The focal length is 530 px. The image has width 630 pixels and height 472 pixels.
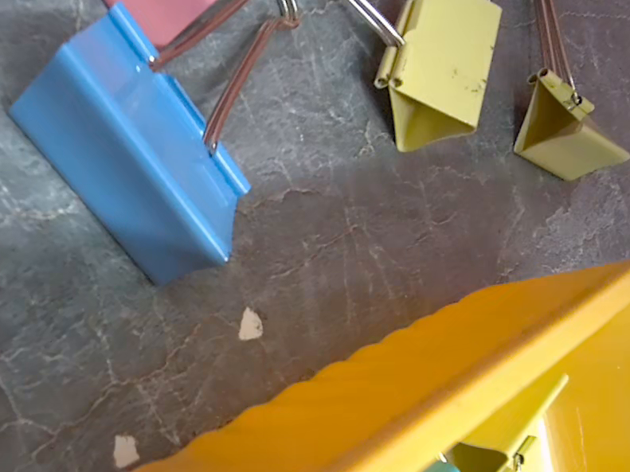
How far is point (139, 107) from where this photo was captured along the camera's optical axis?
0.11m

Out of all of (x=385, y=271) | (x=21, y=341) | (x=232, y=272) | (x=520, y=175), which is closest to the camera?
(x=21, y=341)

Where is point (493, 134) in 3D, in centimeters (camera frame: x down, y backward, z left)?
(-3.8, -27.0, -6.9)

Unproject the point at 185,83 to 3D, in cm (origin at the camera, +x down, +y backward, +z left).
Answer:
(-3.8, -14.3, 3.4)

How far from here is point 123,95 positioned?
4.03 inches

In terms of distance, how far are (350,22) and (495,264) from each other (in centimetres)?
11.1

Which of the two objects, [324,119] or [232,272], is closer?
[232,272]

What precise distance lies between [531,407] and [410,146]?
0.09 m

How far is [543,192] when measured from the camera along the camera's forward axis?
0.981 feet

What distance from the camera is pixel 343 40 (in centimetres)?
20.0

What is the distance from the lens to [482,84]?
0.694 ft

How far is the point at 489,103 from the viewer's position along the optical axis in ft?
0.89

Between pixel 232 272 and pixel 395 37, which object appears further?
pixel 395 37

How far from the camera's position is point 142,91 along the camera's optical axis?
0.361ft

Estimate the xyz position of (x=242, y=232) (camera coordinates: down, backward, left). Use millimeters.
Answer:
(-1, -151, 20)

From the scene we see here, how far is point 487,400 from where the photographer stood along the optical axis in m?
0.09

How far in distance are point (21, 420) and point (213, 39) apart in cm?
10.8

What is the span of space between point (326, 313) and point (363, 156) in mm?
55

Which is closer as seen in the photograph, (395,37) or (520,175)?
(395,37)

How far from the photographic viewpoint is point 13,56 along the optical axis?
0.11 meters

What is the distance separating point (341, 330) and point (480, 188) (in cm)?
10.6

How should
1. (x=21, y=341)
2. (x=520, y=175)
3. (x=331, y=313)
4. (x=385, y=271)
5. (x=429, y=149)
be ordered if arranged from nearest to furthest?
(x=21, y=341), (x=331, y=313), (x=385, y=271), (x=429, y=149), (x=520, y=175)
